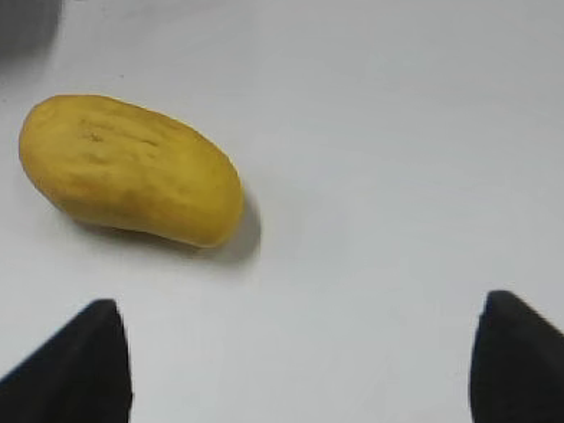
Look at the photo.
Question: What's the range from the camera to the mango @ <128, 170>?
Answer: 31.8 cm

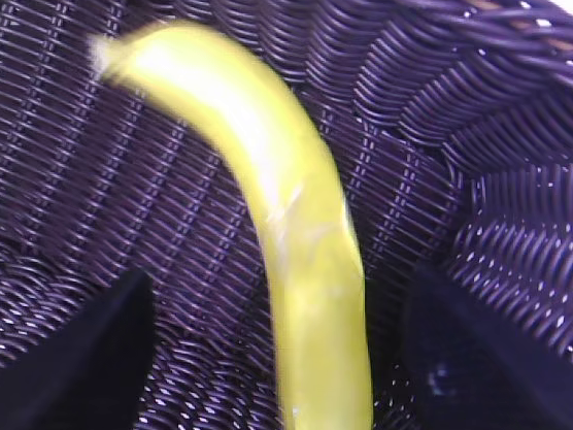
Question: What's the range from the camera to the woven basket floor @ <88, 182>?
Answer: 23.5 cm

